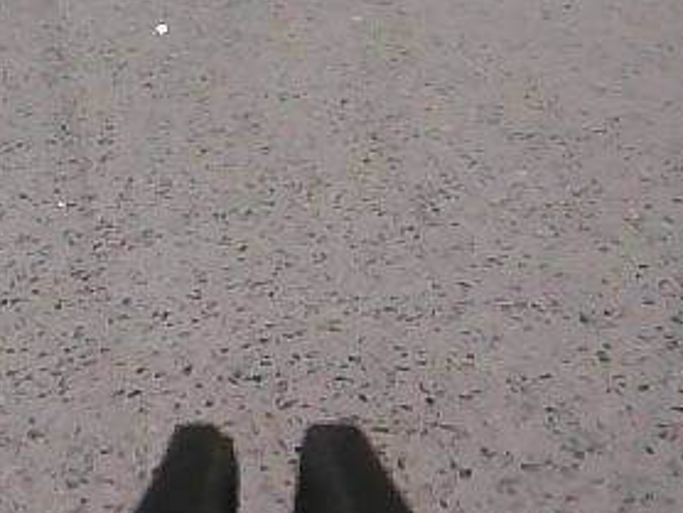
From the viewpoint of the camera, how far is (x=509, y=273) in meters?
0.291

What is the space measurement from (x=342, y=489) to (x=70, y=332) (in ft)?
0.602

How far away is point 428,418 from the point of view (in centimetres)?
24.5

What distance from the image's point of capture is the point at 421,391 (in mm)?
253

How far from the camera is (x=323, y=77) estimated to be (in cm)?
39.8

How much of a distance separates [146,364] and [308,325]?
0.038 meters

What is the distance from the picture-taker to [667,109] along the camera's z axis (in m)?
0.369

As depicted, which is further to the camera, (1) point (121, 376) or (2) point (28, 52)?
(2) point (28, 52)

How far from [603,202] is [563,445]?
0.326 ft

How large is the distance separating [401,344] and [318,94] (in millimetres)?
140

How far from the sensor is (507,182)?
1.086 feet

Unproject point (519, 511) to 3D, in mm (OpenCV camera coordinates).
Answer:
(32, 45, 223)

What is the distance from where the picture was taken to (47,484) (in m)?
0.230

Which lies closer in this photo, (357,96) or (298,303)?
(298,303)

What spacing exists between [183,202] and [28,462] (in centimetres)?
10.7

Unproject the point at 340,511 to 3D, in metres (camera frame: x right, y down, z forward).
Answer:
(0.000, 0.020, 0.096)

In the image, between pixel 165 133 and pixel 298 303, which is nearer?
pixel 298 303

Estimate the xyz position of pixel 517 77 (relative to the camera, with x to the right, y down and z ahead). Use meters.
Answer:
(0.057, -0.058, 0.394)

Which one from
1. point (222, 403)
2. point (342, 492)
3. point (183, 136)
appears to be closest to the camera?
point (342, 492)

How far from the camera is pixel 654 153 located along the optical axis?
343 millimetres

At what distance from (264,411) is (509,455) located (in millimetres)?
49

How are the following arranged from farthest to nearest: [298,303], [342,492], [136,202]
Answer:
[136,202] > [298,303] > [342,492]

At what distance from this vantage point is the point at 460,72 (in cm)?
39.9
